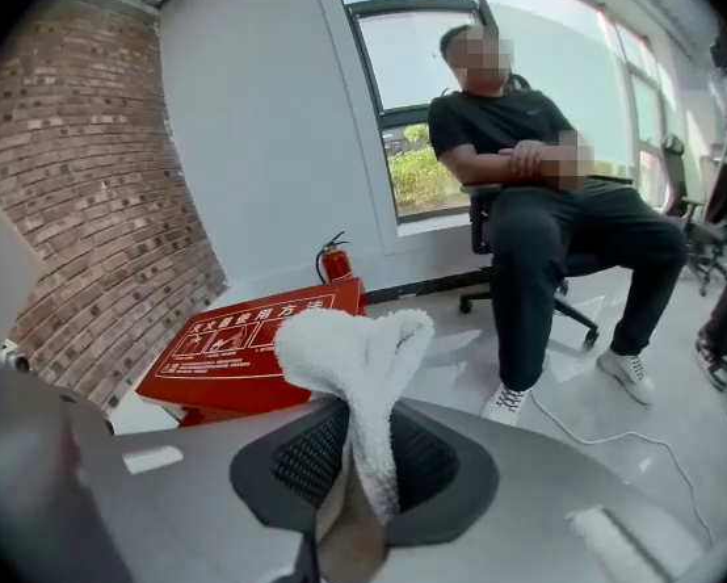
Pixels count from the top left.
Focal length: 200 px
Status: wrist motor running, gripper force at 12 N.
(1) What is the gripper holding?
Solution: The gripper is holding a white, fluffy cloth.
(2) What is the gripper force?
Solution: The gripper force is 12 N.
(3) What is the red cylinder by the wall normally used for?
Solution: It is a fire extinguisher, used for putting out small fires.
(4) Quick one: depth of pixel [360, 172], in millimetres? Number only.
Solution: 902
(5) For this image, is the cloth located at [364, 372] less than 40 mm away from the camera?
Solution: No.
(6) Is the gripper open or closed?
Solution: The gripper is closed on something pinched between its jaws.
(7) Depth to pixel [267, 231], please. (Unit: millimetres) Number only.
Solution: 1062
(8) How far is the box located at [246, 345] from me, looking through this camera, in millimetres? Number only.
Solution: 217
